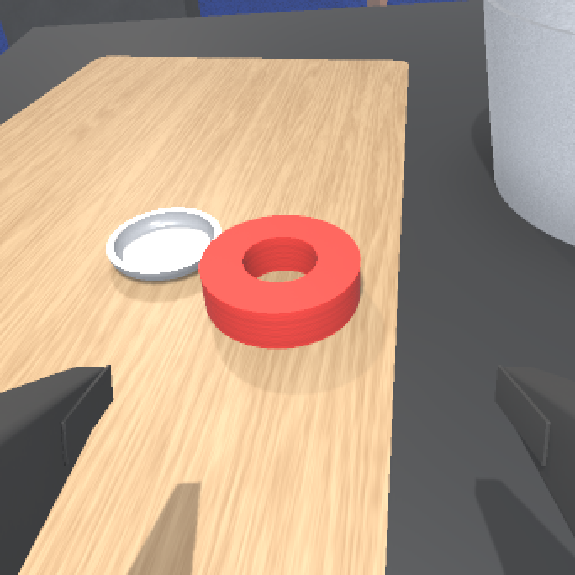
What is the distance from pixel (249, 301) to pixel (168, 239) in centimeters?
8
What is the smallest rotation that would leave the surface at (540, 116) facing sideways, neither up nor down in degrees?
12
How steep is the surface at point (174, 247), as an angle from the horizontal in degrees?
0
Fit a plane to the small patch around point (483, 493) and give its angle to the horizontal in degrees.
0
